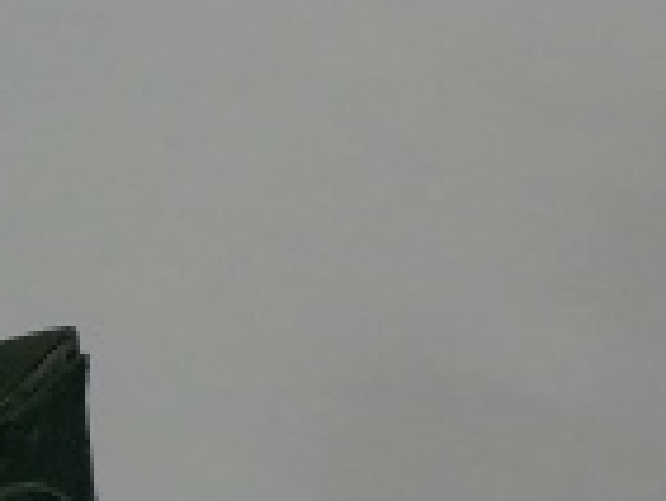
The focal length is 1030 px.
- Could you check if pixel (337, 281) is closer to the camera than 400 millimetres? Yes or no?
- Yes.
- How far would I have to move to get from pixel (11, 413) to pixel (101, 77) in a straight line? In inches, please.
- About 8.6 inches.
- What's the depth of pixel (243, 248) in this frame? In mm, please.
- About 230 millimetres.
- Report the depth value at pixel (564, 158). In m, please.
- About 0.208 metres.
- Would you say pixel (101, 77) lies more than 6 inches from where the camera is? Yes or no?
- Yes.
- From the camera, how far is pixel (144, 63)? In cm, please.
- About 28.5 centimetres.
